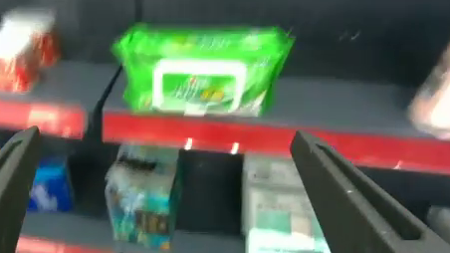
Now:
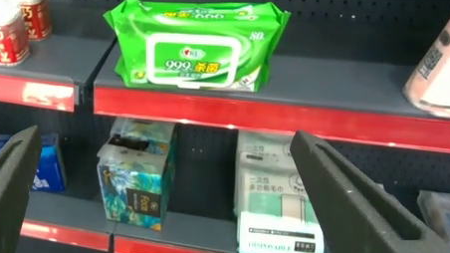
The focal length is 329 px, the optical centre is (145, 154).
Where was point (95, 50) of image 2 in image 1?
[102, 77]
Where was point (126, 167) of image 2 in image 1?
[134, 189]
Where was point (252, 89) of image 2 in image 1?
[256, 114]
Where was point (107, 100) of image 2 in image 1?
[115, 126]
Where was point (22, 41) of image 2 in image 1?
[33, 69]
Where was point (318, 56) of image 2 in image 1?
[321, 78]
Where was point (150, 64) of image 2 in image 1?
[157, 92]
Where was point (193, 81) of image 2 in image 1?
[199, 107]
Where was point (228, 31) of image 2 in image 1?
[233, 59]
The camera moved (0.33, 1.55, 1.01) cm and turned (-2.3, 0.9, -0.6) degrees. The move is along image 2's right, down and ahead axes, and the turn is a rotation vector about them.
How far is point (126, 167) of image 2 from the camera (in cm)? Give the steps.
In image 1: (134, 189)
Lens distortion: small
With the camera's turn undone = (134, 189) rotated by (2.3, -0.9, 0.6) degrees = (129, 176)
Parallax in y = 176 - 167 = 9 px, too small to triangulate
Depth by eye: about 62.8 cm
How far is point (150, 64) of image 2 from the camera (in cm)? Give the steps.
In image 1: (157, 92)
Lens distortion: small
With the camera's turn undone = (157, 92) rotated by (2.3, -0.9, 0.6) degrees = (153, 78)
Parallax in y = 78 - 64 = 14 px
Pixels from centre = 78 - 154 = -76 px
Depth = (focal length * move down - pixels from centre * move ahead) / parallax = (329 * 1.55 - (-76) * 1.01) / 14 = (509.95 - (-76.76)) / 14 = 586.71 / 14 = 41.9 cm
